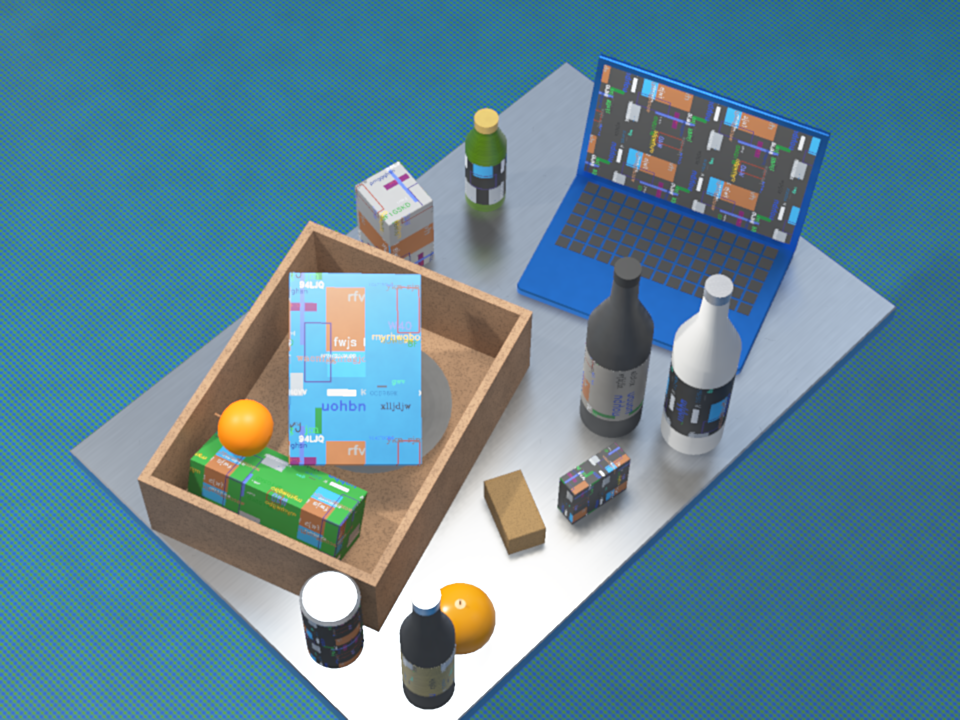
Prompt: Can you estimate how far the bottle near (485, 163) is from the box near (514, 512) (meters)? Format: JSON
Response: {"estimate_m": 0.47}

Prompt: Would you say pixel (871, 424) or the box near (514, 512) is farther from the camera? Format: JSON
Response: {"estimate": "pixel (871, 424)"}

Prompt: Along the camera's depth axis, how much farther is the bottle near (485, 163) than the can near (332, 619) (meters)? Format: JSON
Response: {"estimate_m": 0.36}

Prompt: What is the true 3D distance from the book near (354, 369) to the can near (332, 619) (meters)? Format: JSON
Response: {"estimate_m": 0.31}

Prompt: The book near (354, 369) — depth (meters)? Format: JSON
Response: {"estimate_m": 2.27}

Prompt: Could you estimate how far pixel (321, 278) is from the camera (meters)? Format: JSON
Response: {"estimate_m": 2.28}

